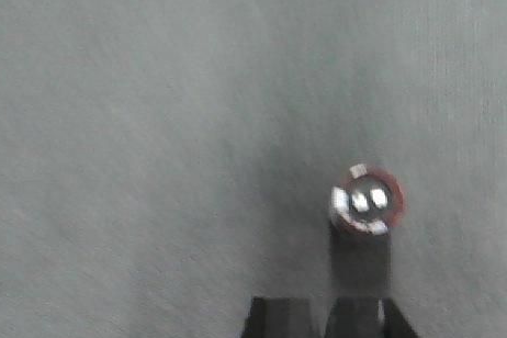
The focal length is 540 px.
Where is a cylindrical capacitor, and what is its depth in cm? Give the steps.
Location: (368, 195)
Opposite edges: (338, 181), (392, 224)
Span in pixels = √((392 - 338)² + (224 - 181)²) = 69 px
Actual span ≈ 3.0 cm
Distance = focal length × actual span / span in pixels = 540 × 3.0 / 69 = 23.5 cm
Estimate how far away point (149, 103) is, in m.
0.28
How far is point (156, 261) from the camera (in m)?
0.27
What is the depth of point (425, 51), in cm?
29.0
